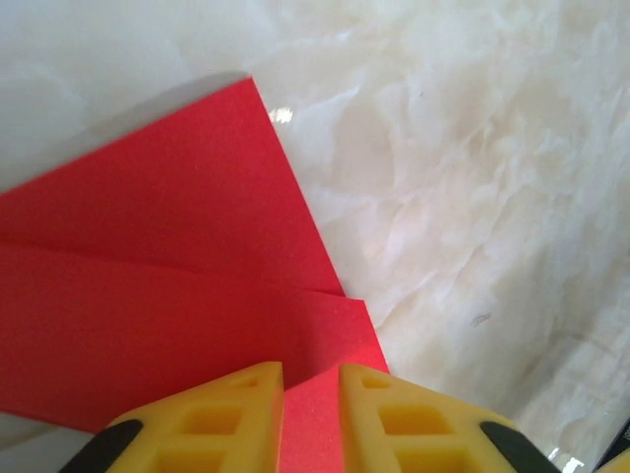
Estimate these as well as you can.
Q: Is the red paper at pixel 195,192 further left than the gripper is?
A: Yes
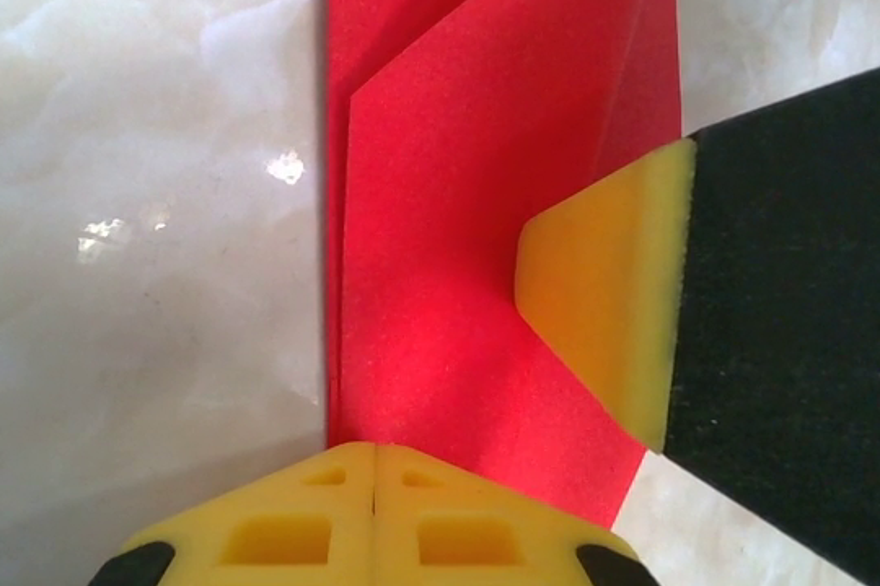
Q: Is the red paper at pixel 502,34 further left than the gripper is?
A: No
